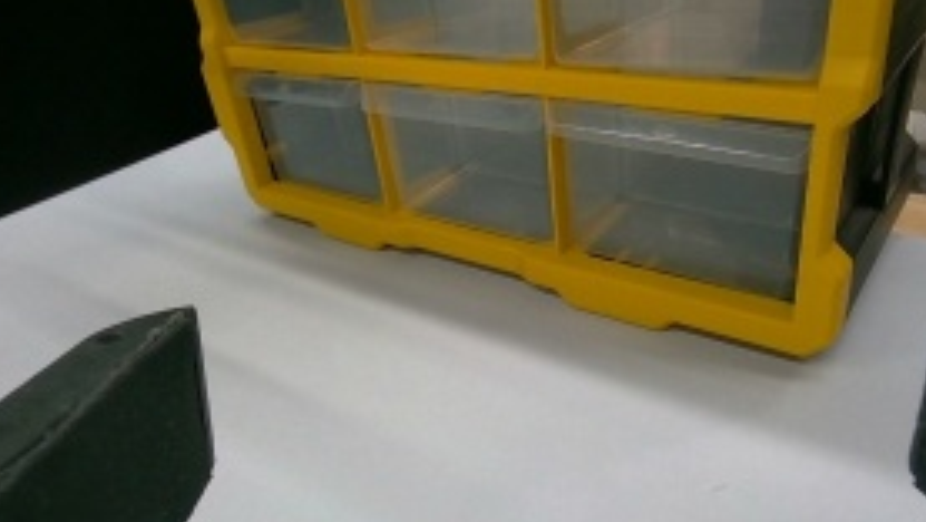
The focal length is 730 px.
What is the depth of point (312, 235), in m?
0.481
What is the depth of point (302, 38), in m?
0.419
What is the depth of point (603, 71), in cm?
30.6
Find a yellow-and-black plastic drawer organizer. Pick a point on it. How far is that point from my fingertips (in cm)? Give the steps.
Where the fingertips would meet: pixel (551, 326), depth ≈ 11.2 cm
Yellow-and-black plastic drawer organizer: pixel (559, 81), depth ≈ 31.7 cm
Forward = object depth - fingertip depth = 31.7 - 11.2 = 20.5 cm
Right of the fingertips ≈ 2.0 cm
Down from the fingertips ≈ -9.4 cm
Distance = sqrt(forward^2 + right^2 + down^2) = sqrt(20.5^2 + 2.0^2 + (-9.4)^2) = 22.6 cm
